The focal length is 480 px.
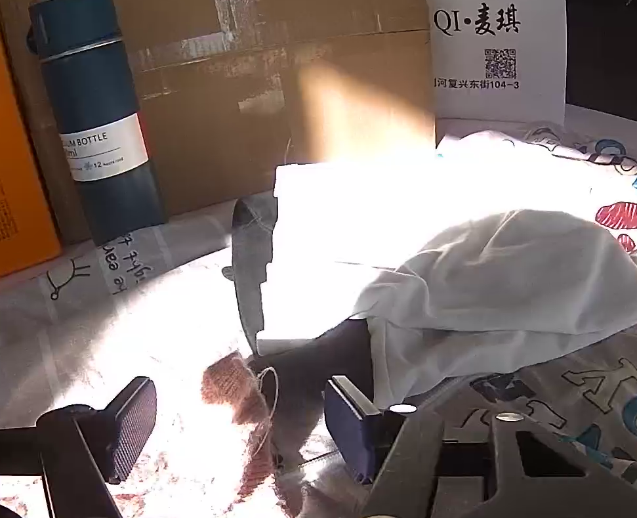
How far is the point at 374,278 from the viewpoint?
0.251m

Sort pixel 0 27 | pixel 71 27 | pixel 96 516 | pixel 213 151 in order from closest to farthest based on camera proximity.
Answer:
pixel 96 516
pixel 71 27
pixel 0 27
pixel 213 151

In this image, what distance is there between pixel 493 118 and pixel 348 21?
294mm

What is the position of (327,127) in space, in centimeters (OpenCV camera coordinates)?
(1.1, -13.2, 48.2)

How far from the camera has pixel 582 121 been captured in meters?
0.636

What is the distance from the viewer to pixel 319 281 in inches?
10.75

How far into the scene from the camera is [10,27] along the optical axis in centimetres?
31.5

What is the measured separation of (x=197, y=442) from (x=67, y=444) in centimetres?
12.8

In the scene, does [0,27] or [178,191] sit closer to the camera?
[0,27]

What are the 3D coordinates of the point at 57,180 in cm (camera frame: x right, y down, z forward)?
(-22.4, -7.0, 37.9)

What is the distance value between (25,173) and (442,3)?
0.512m

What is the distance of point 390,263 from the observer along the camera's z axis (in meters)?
0.294

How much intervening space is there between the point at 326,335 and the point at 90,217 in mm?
238

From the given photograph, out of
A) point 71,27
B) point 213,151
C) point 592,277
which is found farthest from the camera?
point 213,151

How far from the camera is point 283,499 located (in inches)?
6.66

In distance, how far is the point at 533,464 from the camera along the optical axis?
0.079 metres

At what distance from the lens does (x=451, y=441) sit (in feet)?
0.286

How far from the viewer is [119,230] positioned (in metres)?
0.359

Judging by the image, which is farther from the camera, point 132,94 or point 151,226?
point 151,226

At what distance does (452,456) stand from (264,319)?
192 millimetres

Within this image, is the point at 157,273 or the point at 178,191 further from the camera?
the point at 178,191

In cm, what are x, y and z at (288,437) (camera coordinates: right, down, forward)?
(-1.1, 7.4, 19.6)

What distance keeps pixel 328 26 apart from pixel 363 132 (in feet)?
0.381
